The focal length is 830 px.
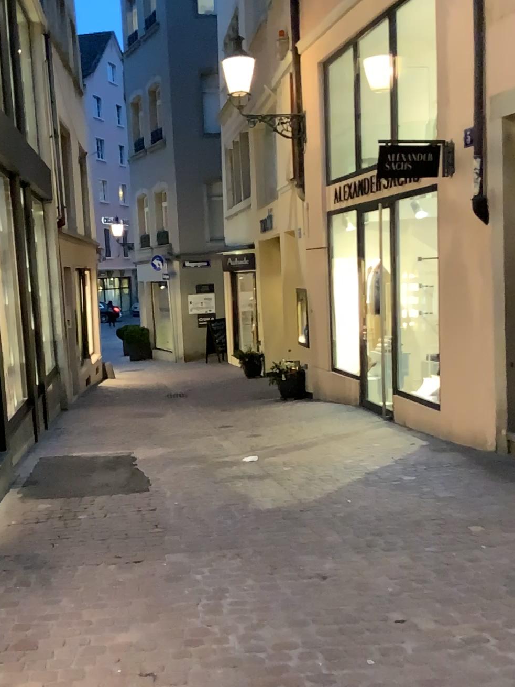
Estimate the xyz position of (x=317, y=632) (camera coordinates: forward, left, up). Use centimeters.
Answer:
(336, -24, -117)

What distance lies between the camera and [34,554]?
4.48m

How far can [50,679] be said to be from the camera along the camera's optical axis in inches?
116

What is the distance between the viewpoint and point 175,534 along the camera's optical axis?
16.1 feet

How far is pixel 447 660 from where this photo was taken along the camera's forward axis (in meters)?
3.06

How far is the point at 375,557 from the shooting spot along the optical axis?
435 cm

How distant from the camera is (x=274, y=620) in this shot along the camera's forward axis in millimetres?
3501

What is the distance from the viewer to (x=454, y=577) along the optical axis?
3.98 metres

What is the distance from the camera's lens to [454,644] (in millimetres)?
3205

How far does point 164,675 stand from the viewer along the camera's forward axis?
117 inches
